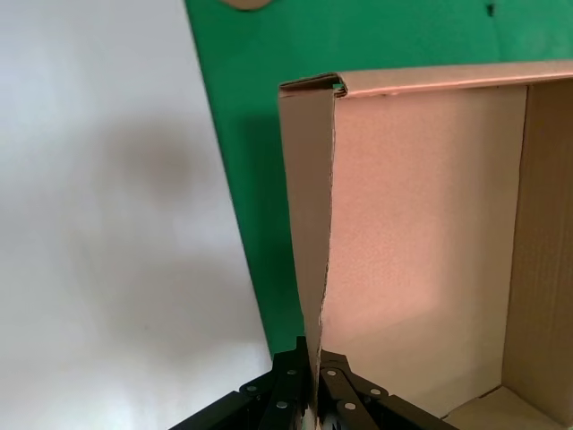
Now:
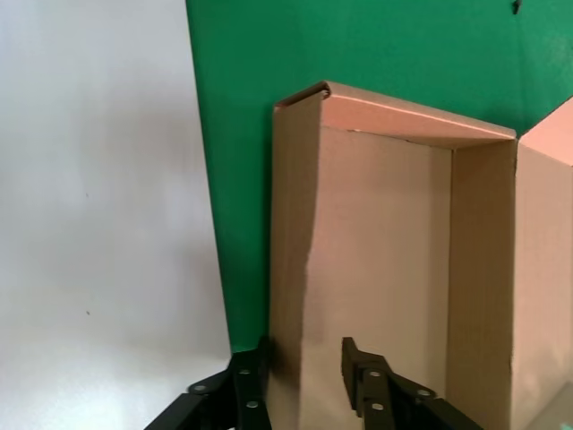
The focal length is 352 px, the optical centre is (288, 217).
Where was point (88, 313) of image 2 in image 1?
[147, 328]
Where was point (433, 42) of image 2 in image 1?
[417, 55]
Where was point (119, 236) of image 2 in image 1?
[166, 261]
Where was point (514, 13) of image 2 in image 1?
[489, 15]
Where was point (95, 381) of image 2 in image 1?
[159, 386]
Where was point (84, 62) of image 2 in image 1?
[123, 120]
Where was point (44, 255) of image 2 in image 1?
[108, 284]
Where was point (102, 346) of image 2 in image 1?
[162, 355]
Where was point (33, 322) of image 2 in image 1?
[106, 340]
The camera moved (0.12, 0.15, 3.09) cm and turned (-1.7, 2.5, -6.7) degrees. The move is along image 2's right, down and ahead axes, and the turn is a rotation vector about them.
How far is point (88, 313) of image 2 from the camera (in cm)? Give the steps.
In image 1: (147, 328)
Lens distortion: small
Without the rotation = (147, 328) rotated by (1.7, -2.5, 6.7) degrees = (119, 300)
Parallax in x = 119 - 88 = 31 px
Pixels from centre = 119 - 288 = -169 px
Depth = (focal length * move right - pixels from centre * move ahead) / parallax = (352 * 0.12 - (-169) * 3.09) / 31 = (42.24 - (-522.21)) / 31 = 564.45 / 31 = 18.2 cm
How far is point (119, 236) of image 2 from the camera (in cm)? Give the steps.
In image 1: (166, 261)
Lens distortion: small
Without the rotation = (166, 261) rotated by (1.7, -2.5, 6.7) degrees = (145, 235)
Parallax in x = 145 - 119 = 26 px
Pixels from centre = 145 - 288 = -143 px
Depth = (focal length * move right - pixels from centre * move ahead) / parallax = (352 * 0.12 - (-143) * 3.09) / 26 = (42.24 - (-441.87)) / 26 = 484.11 / 26 = 18.6 cm
